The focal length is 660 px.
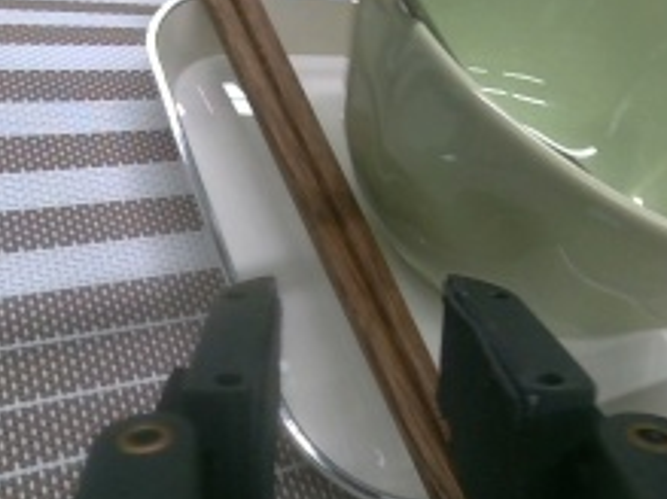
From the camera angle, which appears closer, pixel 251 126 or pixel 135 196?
pixel 135 196

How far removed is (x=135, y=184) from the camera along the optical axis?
16.1 centimetres

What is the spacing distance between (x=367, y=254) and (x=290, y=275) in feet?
0.08

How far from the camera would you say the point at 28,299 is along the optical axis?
0.13 meters

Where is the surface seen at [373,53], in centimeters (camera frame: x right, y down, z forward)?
(0.7, -3.7, 12.8)

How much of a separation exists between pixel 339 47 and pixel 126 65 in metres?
0.07

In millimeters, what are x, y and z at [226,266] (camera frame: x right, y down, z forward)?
(-24, 4, 148)

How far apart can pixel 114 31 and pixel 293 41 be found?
0.05 metres

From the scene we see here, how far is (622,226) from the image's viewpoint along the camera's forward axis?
0.11 m

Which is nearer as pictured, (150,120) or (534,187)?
(534,187)

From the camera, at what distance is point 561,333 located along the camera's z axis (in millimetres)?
146

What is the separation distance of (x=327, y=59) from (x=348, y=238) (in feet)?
0.30

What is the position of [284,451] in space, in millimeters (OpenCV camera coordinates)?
(-10, 42, 133)

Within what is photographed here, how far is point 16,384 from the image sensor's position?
12.3cm

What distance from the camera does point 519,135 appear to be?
0.11 m

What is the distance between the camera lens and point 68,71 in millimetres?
175

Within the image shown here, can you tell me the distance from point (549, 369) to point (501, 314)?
0.047ft

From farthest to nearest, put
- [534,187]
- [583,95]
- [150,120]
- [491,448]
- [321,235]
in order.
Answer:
[583,95]
[150,120]
[321,235]
[534,187]
[491,448]

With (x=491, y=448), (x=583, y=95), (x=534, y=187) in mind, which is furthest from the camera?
(x=583, y=95)

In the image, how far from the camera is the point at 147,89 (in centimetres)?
18.2

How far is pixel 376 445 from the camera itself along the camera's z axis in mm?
138

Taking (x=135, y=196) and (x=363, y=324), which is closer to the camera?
(x=363, y=324)
